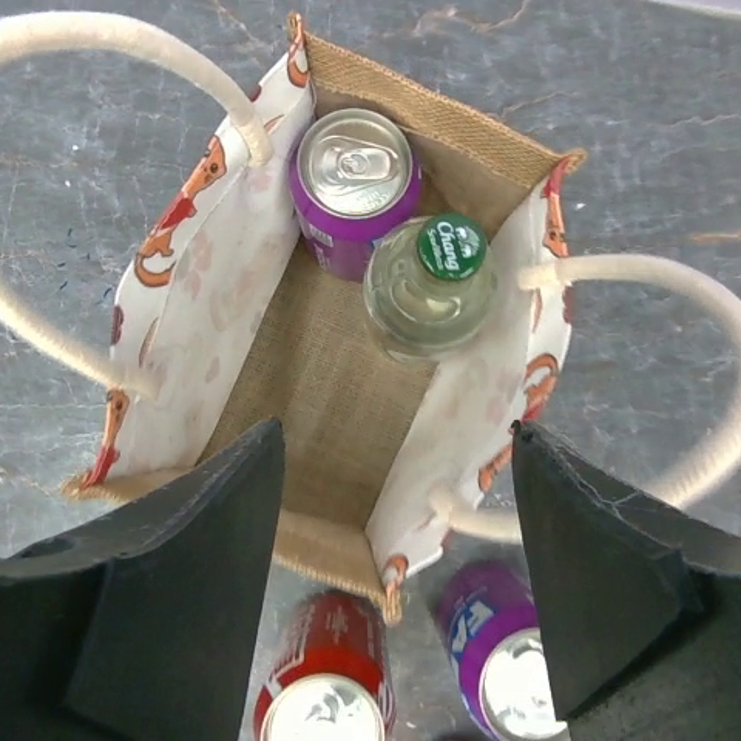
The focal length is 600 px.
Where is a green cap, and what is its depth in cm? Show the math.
Location: (453, 246)
Endpoints: (417, 247), (487, 247)
Size in the image = 487 − 417 = 70 px
True size ≈ 2.6 cm
Depth = focal length × true size / size in the image = 600 × 2.6 / 70 = 22.3 cm
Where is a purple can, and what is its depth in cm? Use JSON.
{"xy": [352, 178], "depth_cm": 28.2}
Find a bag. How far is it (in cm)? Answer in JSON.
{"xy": [304, 394], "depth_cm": 38.2}
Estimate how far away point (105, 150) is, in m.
0.389
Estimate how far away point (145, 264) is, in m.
0.242
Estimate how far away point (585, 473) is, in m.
0.108
